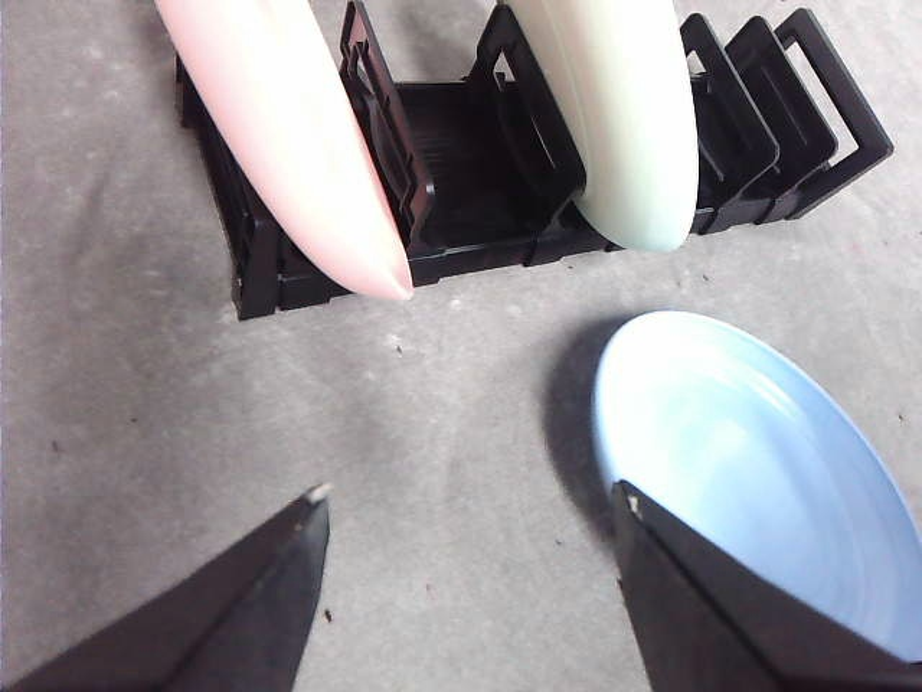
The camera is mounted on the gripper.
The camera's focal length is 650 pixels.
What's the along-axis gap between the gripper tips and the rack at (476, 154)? Around 11.4 inches to go.
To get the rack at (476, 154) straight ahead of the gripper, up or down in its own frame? Go up.
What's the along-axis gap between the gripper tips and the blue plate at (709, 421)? Around 9.3 inches to go.
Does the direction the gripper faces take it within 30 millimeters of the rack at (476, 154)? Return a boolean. False
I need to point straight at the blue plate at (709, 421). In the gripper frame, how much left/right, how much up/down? Shift 5.4 inches right and 4.0 inches down.
